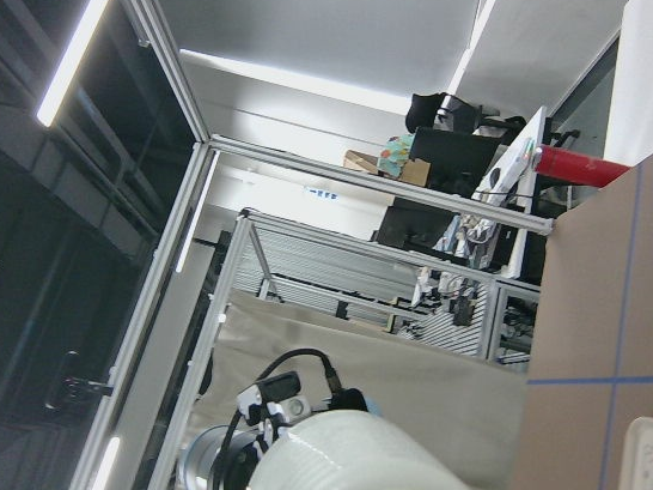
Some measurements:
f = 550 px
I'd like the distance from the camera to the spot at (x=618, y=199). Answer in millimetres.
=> ~1064 millimetres
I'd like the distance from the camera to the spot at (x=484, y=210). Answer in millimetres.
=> ~1378 millimetres
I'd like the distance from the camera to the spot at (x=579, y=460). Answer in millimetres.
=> ~971 millimetres
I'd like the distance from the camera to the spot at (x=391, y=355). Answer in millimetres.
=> ~1870 millimetres
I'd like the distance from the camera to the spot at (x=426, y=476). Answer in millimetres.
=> ~158 millimetres
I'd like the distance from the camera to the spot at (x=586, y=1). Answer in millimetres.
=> ~3082 millimetres
